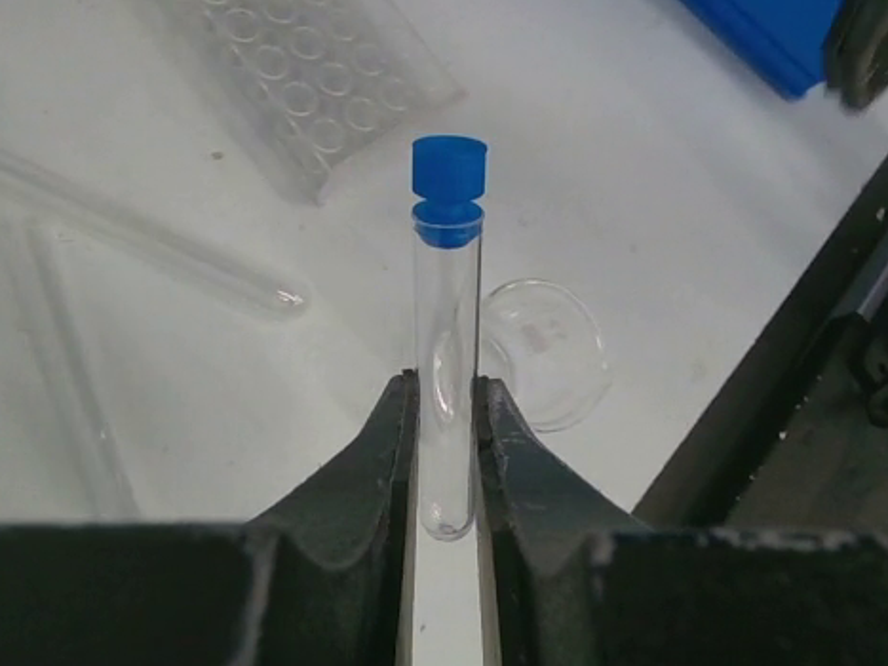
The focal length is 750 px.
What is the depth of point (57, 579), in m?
0.033
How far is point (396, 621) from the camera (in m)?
0.070
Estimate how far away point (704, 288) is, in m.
0.398
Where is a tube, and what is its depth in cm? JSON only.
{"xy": [447, 162], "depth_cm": 12.1}
